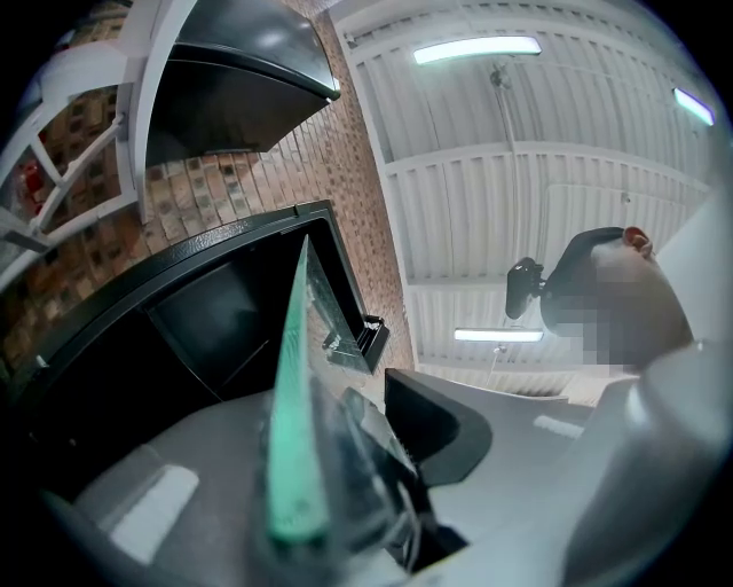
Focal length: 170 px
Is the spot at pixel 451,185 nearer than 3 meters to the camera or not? yes
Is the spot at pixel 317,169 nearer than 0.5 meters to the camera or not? no
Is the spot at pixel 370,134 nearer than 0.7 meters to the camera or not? no
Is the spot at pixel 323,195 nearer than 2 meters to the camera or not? yes
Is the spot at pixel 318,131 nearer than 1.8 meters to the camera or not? yes
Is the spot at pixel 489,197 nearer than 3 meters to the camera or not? yes
